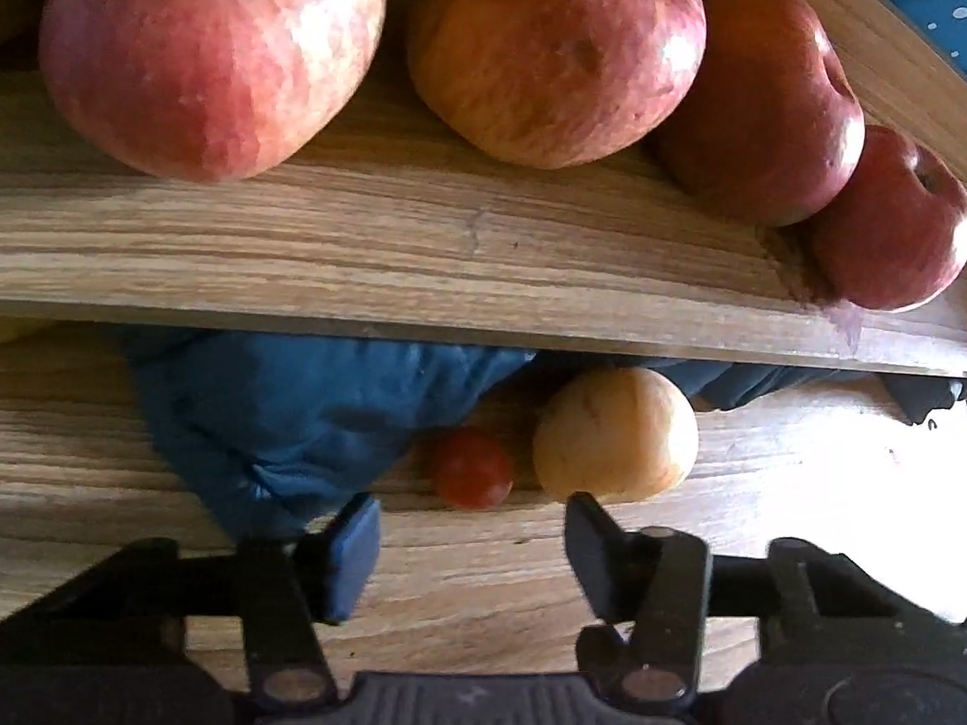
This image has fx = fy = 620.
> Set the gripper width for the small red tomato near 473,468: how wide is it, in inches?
1.0
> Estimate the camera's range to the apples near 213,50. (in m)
0.074
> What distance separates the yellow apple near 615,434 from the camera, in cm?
17.0
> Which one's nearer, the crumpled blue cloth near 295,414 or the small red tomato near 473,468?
crumpled blue cloth
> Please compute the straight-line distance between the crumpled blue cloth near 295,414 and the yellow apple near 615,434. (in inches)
3.5
